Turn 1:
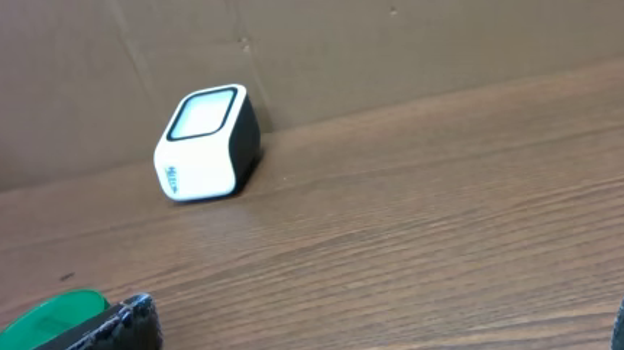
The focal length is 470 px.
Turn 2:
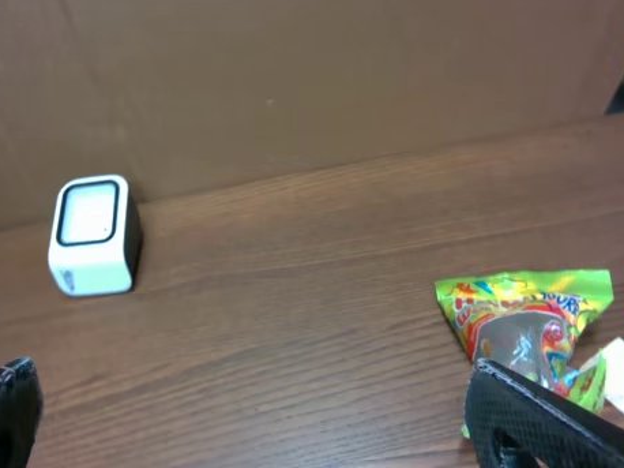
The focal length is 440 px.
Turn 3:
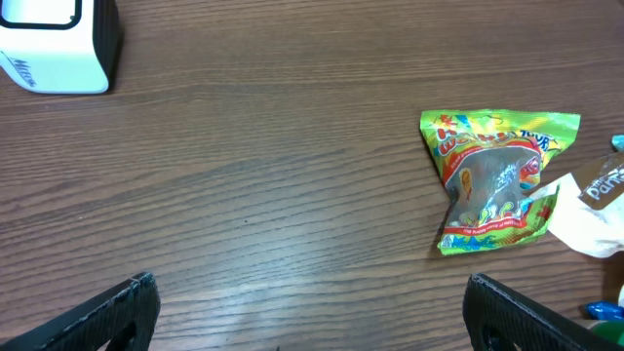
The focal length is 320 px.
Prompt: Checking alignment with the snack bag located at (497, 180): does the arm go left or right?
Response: right

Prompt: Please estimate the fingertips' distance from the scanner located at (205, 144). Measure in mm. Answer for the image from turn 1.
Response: 440 millimetres

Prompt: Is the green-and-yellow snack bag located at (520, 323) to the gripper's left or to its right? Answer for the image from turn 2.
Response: right

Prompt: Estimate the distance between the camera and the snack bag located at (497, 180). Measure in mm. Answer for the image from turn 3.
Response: 265 millimetres

